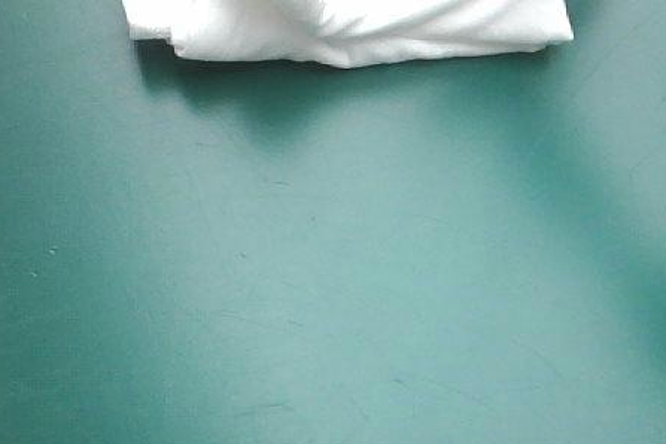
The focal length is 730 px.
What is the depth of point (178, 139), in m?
0.380
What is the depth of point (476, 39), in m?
0.409
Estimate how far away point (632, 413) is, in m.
0.381
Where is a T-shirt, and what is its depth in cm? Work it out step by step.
Location: (346, 32)
Edge pixels: (130, 34), (572, 34)
Size in pixels = 572 − 130 = 442 px
Real size ≈ 23.8 cm
Depth = focal length × real size ÷ size in pixels = 730 × 23.8 ÷ 442 = 39.3 cm
